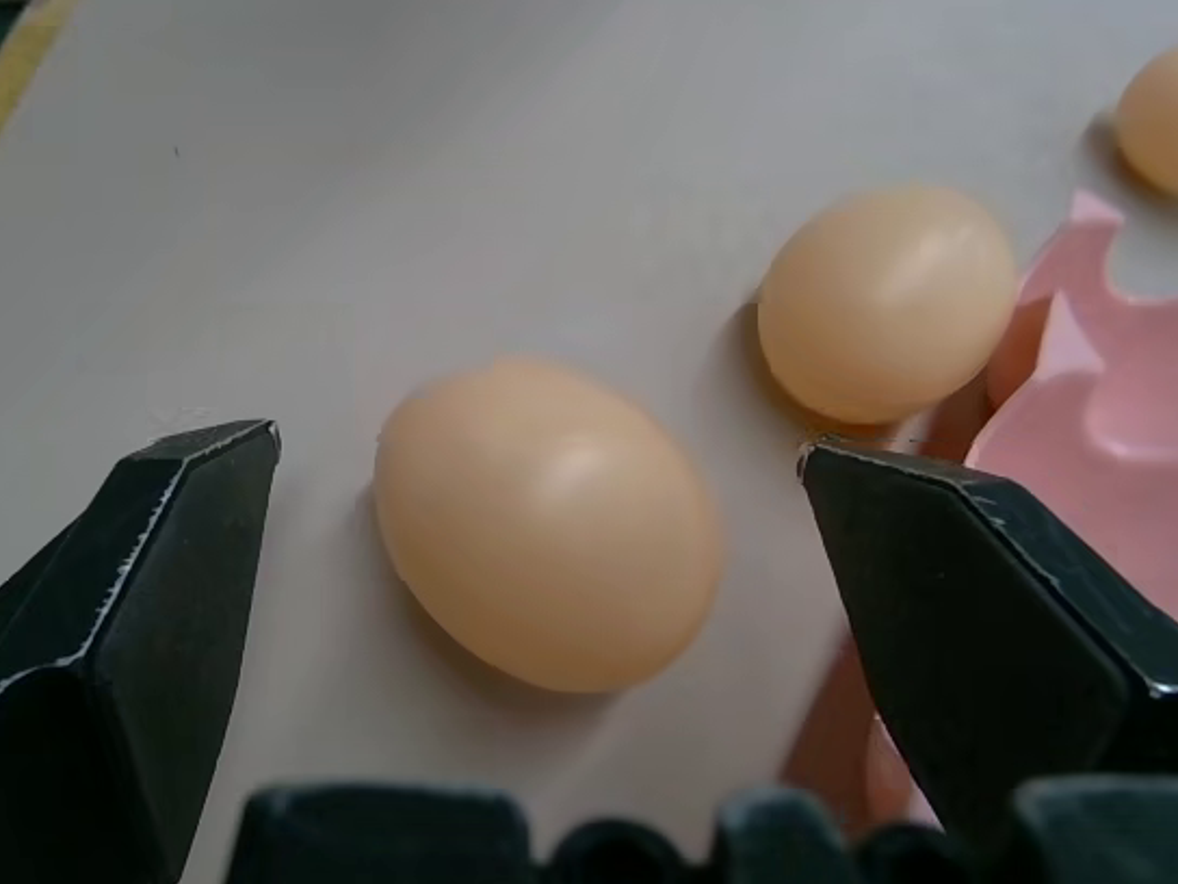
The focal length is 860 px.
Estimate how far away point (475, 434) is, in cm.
10.3
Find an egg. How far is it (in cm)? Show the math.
Pixel: (548, 525)
Edges: (418, 393), (678, 654)
Span in the image = √((678 − 418)² + (654 − 393)²) = 368 px
Physical span ≈ 4.6 cm
Distance = focal length × physical span ÷ span in the image = 860 × 4.6 ÷ 368 = 10.7 cm
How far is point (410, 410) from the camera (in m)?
0.11
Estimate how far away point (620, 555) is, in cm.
10.1
